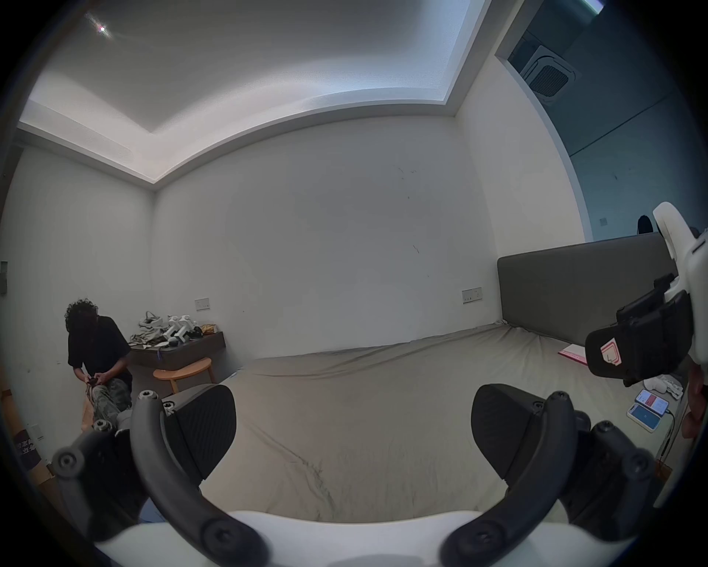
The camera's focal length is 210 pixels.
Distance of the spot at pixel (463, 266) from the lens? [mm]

About 1418 mm.

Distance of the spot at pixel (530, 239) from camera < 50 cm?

No.

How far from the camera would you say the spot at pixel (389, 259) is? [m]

About 1.442 m.

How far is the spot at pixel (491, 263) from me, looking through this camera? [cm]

About 140.5 cm.

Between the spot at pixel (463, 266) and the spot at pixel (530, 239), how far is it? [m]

About 0.536 m.

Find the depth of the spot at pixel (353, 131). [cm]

About 143.3 cm.

